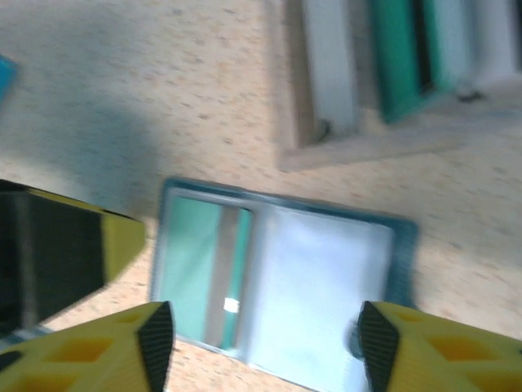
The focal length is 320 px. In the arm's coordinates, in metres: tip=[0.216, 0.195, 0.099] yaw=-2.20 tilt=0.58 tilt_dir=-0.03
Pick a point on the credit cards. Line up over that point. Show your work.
Credit cards: pixel (400, 64)
Going straight down, the gripper lands at: (320, 265)
Gap right in the picture ≈ 0.040 m
Gap up in the picture ≈ 0.088 m
Picture right, in the arm's axes = (cos(yaw), sin(yaw)) = (cos(-2.20), sin(-2.20)) = (-0.589, -0.808)
Picture up, in the arm's axes = (-sin(yaw), cos(yaw)) = (0.808, -0.589)
Move = gap right × picture right + gap up × picture up = 0.040 × (-0.589, -0.808) + 0.088 × (0.808, -0.589) = (0.048, -0.084) m
New position = tip + move = (0.216, 0.195) + (0.048, -0.084) = (0.264, 0.111) m
Length of the move = √(0.048² + (-0.084)²) = 0.097 m
Lined up to begin with (within 0.02 m)? 0.097 ≥ 0.02, so no
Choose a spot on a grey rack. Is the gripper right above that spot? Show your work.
Grey rack: pixel (366, 147)
Going straight down, the gripper lands at: (320, 265)
Gap right in the picture ≈ 0.025 m
Gap up in the picture ≈ 0.063 m
Picture right, in the arm's axes = (cos(yaw), sin(yaw)) = (cos(-2.20), sin(-2.20)) = (-0.589, -0.808)
Picture up, in the arm's axes = (-sin(yaw), cos(yaw)) = (0.808, -0.589)
Move = gap right × picture right + gap up × picture up = 0.025 × (-0.589, -0.808) + 0.063 × (0.808, -0.589) = (0.036, -0.057) m
New position = tip + move = (0.216, 0.195) + (0.036, -0.057) = (0.252, 0.138) m
Length of the move = √(0.036² + (-0.057)²) = 0.067 m
Lined up (within 0.02 m)? 0.067 ≥ 0.02, so no
